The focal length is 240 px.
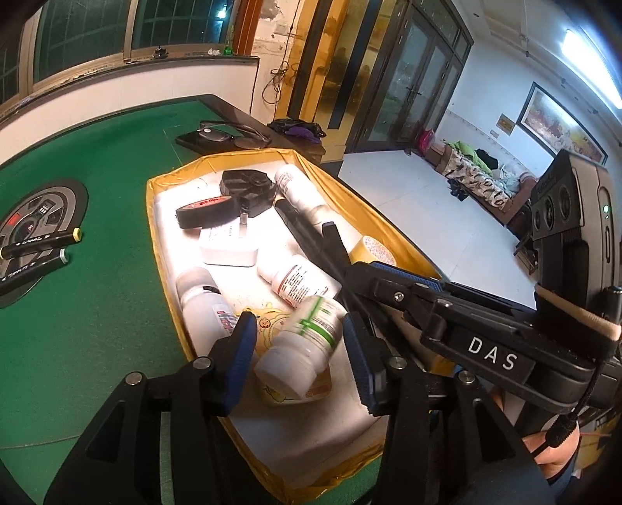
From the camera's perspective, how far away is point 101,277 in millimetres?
162

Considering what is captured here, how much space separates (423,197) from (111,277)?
106.33 inches

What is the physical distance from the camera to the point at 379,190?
6.781 ft

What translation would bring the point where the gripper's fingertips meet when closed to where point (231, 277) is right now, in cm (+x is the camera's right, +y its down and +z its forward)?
(-5.6, -1.8, 6.4)

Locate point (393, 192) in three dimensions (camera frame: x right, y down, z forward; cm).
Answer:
(91.9, -62.4, 214.4)

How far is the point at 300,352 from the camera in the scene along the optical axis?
4.28 inches

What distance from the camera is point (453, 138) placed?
10.580 ft

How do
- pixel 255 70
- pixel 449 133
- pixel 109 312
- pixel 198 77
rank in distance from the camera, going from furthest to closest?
pixel 449 133, pixel 255 70, pixel 198 77, pixel 109 312

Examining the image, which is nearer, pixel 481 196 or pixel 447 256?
pixel 447 256

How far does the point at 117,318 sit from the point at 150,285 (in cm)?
4.2

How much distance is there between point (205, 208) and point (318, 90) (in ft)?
4.577

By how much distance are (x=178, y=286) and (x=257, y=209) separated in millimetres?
123

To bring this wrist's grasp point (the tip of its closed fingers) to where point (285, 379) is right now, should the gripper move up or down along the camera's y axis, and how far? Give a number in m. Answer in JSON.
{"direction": "down", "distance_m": 0.022}

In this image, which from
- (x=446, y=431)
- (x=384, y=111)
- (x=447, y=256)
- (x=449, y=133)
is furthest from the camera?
(x=449, y=133)

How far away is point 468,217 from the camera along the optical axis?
2384 millimetres

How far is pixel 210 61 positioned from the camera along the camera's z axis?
92.4cm

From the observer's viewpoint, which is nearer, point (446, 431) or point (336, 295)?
point (446, 431)

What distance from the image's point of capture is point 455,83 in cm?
264.9

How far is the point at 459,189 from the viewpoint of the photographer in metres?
2.772

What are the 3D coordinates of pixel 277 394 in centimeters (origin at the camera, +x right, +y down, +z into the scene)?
(-1.3, 8.4, 12.7)

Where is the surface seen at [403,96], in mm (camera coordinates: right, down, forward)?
(1304, -2002, 2297)

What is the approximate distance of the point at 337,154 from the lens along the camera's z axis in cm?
168.6

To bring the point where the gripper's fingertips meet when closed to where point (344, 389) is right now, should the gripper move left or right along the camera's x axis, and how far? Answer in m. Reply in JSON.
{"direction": "right", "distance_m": 0.032}

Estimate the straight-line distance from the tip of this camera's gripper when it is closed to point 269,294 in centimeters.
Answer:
6.6

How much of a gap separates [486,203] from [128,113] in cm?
404.9

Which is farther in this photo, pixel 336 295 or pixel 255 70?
pixel 255 70

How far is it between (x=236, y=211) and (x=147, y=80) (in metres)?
1.252
